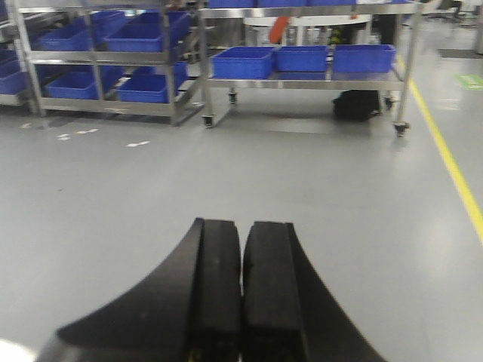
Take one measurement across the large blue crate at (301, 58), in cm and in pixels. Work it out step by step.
Actual span ≈ 38.9 cm
Edges: (275, 58), (326, 58)
Span in the image = 326 - 275 = 51 px
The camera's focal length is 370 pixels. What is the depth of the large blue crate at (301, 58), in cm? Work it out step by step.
Depth = focal length · actual span / span in the image = 370 · 38.9 / 51 = 282.2 cm
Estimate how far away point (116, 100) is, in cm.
317.3
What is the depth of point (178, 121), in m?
3.077
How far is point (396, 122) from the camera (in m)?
2.566
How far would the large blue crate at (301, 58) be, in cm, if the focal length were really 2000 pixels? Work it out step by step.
Depth = focal length · actual span / span in the image = 2000 · 38.9 / 51 = 1525.5 cm
